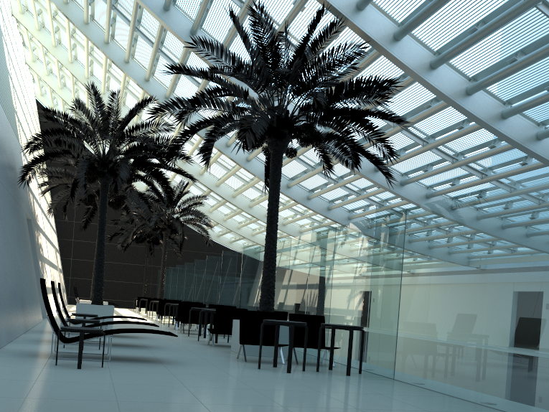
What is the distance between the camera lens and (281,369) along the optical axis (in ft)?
31.8

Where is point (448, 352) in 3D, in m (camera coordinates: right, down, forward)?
(2.30, 1.92, 8.16)

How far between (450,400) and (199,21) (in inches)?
520

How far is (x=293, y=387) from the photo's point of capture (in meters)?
7.63

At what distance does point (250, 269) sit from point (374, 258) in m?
8.52

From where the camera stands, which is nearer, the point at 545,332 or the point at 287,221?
the point at 545,332

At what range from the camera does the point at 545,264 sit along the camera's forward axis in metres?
6.73

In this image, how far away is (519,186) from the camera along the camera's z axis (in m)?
7.35

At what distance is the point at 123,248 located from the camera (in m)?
40.2

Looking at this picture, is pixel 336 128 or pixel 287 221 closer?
pixel 336 128

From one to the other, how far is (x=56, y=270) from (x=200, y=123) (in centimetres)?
2126

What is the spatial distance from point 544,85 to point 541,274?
291 inches

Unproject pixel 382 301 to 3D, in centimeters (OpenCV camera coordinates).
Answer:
(166, 145, 955)

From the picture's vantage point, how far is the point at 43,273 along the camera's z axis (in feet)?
71.8

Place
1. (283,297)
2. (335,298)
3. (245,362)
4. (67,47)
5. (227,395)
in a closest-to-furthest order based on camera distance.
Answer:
(227,395), (245,362), (335,298), (283,297), (67,47)

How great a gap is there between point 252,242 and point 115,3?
21342 mm

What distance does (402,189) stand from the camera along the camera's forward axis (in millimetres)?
19899

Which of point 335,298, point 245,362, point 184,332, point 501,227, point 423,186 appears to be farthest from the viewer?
point 423,186

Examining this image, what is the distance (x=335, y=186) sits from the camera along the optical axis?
22.7 meters

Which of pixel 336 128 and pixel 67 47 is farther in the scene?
pixel 67 47

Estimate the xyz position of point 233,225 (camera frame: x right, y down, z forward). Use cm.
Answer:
(-240, 113, 3697)

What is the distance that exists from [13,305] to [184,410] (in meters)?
7.94

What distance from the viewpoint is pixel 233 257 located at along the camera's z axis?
2058cm
